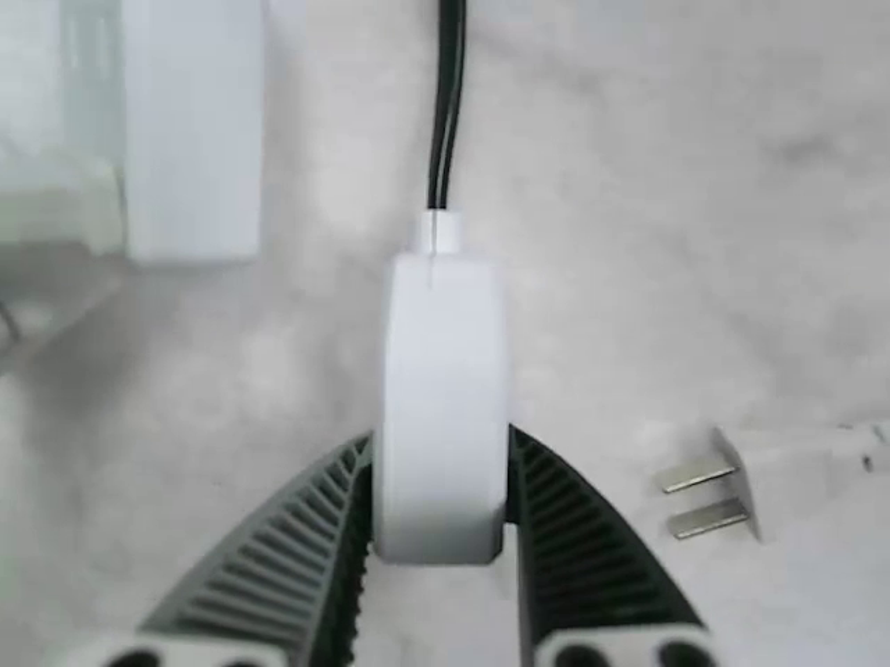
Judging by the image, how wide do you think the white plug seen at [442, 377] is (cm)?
roughly 2.1 centimetres
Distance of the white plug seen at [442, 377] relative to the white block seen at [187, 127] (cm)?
roughly 5.4 centimetres
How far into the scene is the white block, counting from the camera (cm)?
roughly 9.3 centimetres
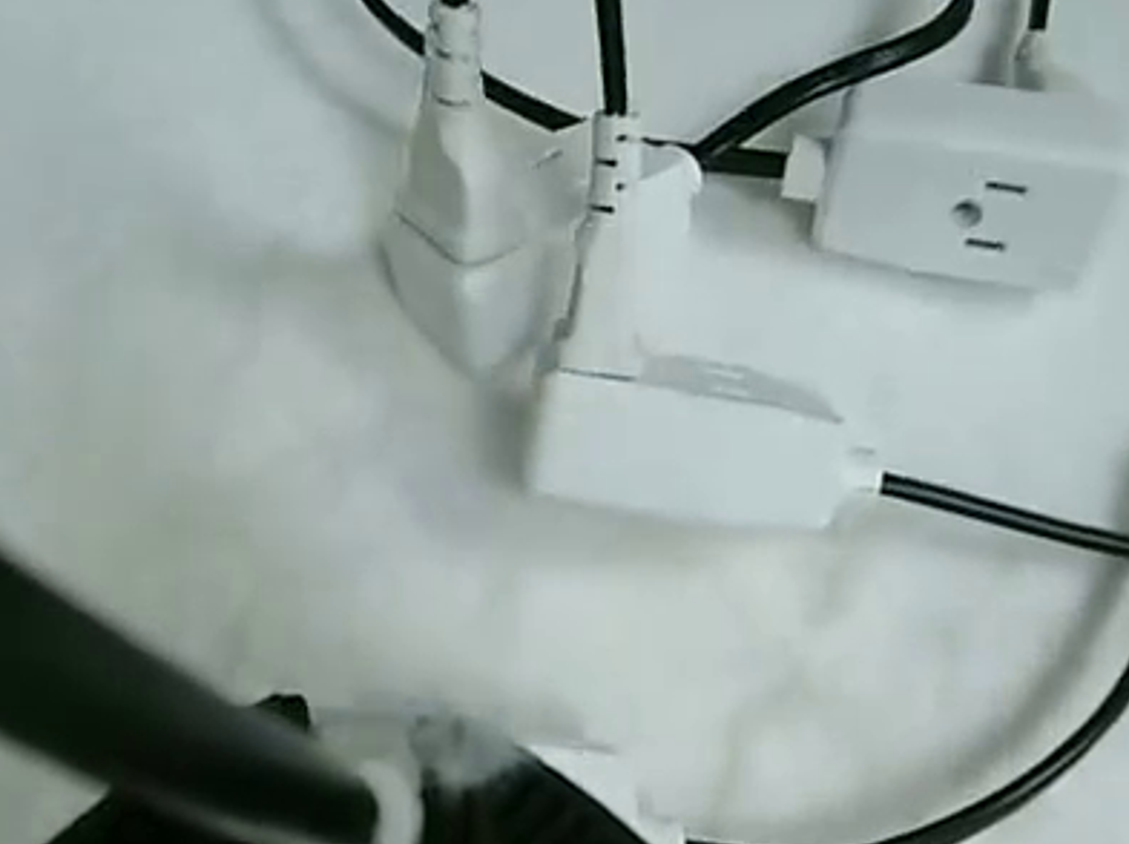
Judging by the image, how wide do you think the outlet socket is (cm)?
roughly 3.3 centimetres
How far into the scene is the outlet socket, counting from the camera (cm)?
roughly 22.6 centimetres
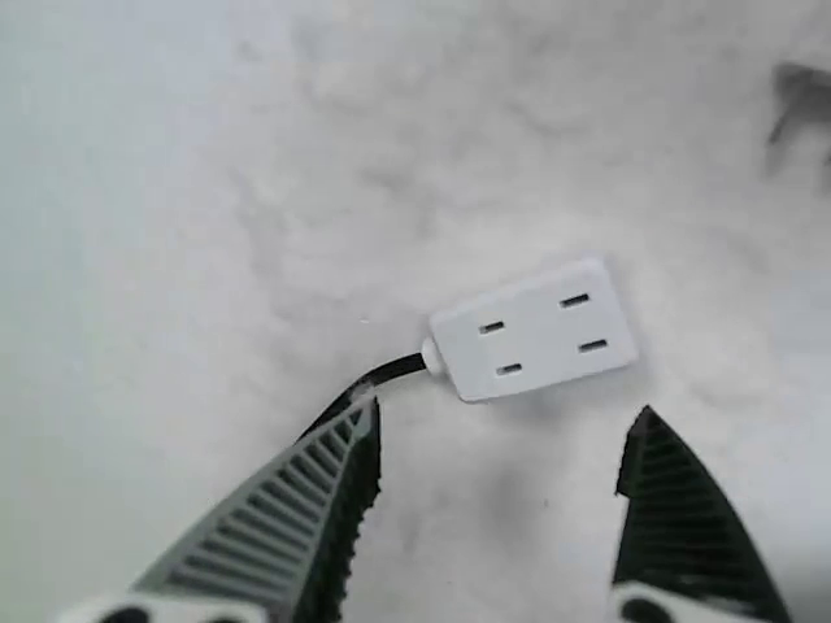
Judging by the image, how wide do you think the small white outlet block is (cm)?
roughly 2.6 centimetres
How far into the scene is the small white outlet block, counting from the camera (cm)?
roughly 14.2 centimetres
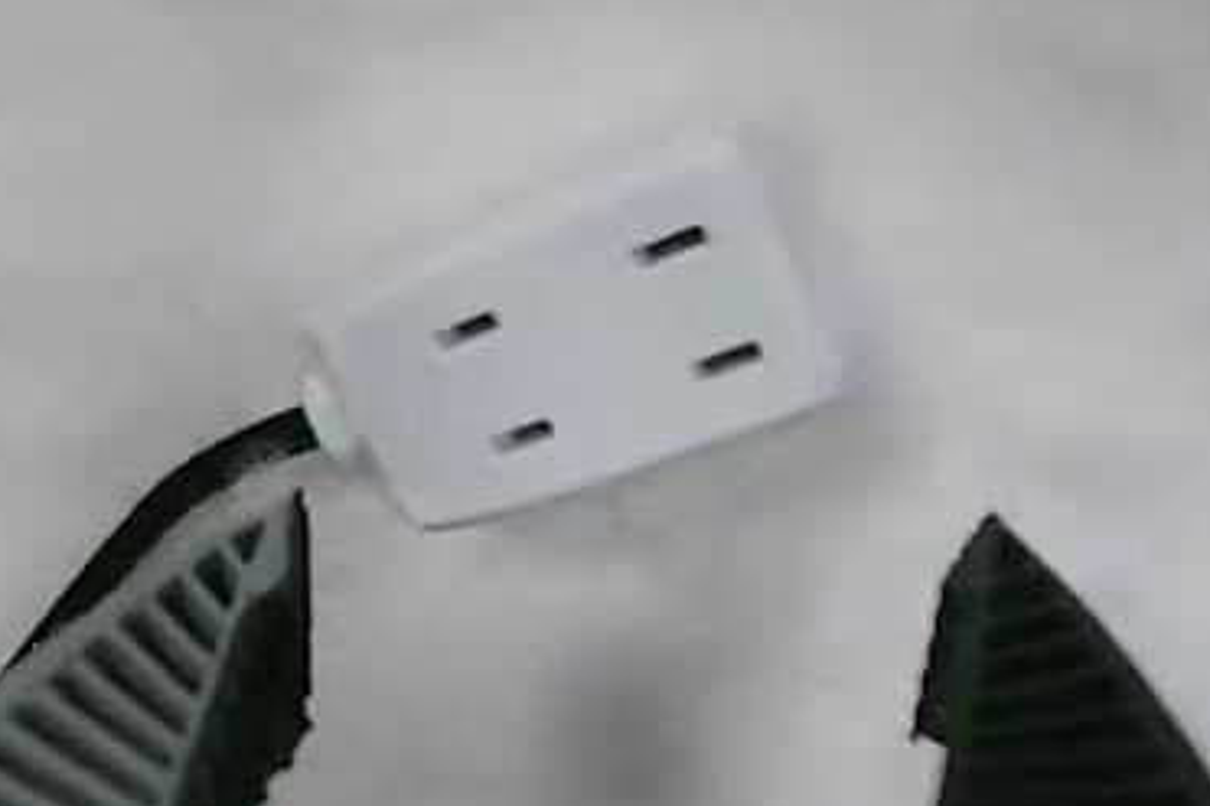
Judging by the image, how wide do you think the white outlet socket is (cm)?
roughly 2.7 centimetres
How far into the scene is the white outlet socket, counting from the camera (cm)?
roughly 13.9 centimetres
